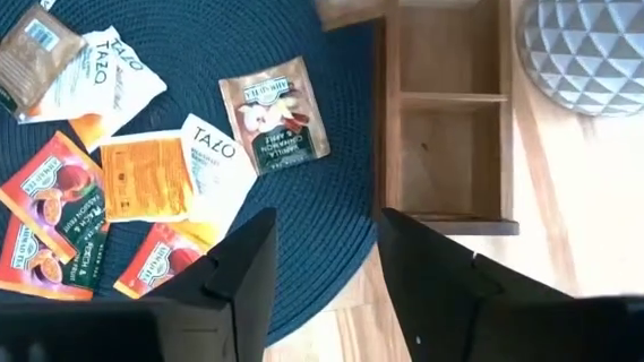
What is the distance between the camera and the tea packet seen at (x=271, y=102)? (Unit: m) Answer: 0.276 m.
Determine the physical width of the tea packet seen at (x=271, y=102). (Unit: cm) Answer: 6.5 cm.
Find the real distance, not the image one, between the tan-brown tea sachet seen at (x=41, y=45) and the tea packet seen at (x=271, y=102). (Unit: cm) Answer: 18.1 cm.
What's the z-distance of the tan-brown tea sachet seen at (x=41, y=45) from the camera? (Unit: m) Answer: 0.278 m.
